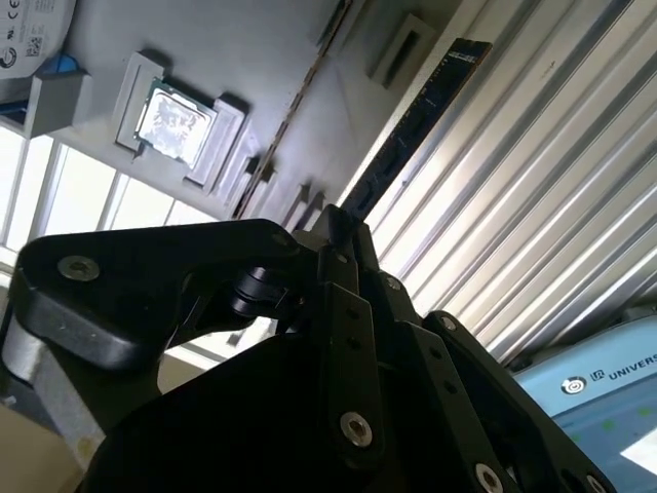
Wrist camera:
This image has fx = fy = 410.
Estimate how far from the lens the point at 76,321 is. I need it in centimetres. -> The range from the camera to the point at 76,321 is 6.5 cm.
i need the depth for the ribbed aluminium table at pixel 534,205
I need it in centimetres. -> The depth of the ribbed aluminium table at pixel 534,205 is 26.7 cm.
Do you have the ram in sight? Answer yes or no. -> yes
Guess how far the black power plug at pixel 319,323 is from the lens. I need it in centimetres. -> This photo doesn't show any black power plug.
